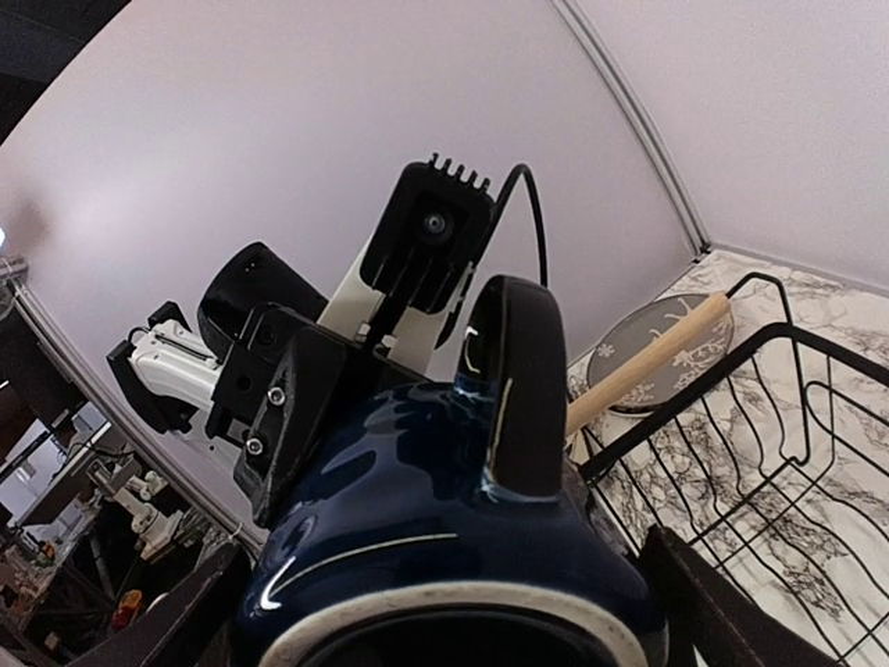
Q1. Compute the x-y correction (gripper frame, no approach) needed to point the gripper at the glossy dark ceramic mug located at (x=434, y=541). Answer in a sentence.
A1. Move 0.1 centimetres left and 3.5 centimetres up.

